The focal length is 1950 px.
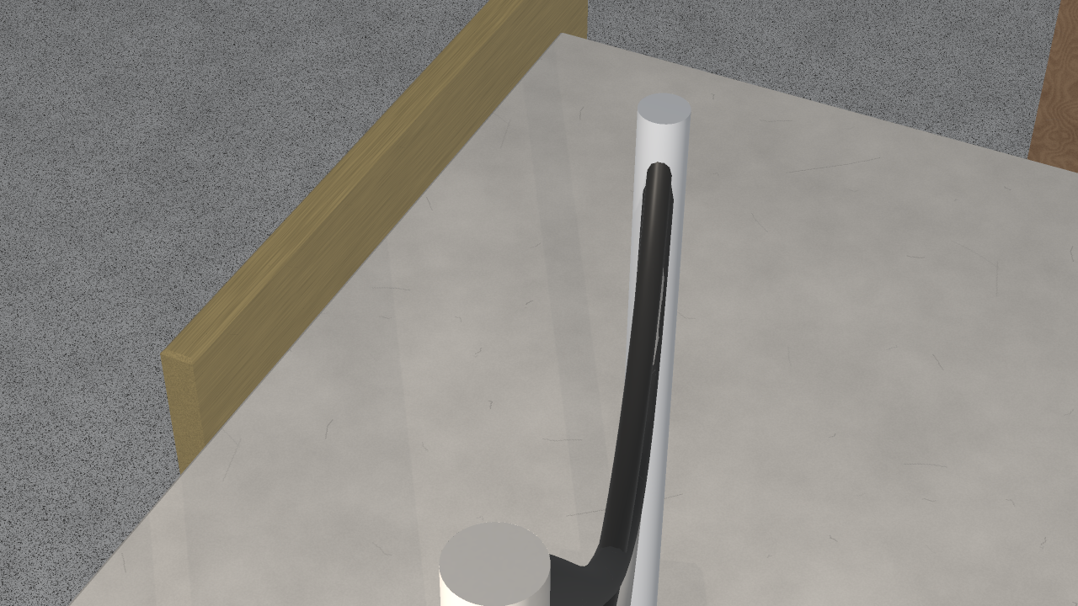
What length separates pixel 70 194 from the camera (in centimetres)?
234.1

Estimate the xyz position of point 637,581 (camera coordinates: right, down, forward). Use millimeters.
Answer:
(32, 90, 634)

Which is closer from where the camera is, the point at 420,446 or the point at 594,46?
the point at 420,446

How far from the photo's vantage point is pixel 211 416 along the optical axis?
179.2 cm

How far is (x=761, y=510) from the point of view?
0.801m

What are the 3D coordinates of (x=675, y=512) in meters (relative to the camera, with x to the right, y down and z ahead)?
(0.056, 0.086, 0.800)

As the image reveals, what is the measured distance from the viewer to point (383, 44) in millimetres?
2586

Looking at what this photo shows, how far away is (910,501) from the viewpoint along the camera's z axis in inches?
31.69

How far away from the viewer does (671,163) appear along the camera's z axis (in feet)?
1.712

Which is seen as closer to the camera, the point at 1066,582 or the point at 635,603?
the point at 635,603

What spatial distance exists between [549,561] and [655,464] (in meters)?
0.388

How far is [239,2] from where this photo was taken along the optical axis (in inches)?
104.77

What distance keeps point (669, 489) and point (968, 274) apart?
201 millimetres

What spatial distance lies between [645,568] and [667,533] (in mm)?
162

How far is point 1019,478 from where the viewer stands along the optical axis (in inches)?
32.09

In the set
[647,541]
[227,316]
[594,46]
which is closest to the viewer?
[647,541]

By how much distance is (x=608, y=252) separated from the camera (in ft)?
3.033

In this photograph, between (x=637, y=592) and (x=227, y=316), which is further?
(x=227, y=316)

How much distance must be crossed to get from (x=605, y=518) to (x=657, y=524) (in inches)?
5.77

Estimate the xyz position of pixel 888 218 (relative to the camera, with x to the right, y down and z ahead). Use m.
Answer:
(0.169, -0.041, 0.945)

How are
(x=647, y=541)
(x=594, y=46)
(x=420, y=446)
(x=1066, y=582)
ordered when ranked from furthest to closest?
(x=594, y=46) > (x=420, y=446) > (x=1066, y=582) > (x=647, y=541)
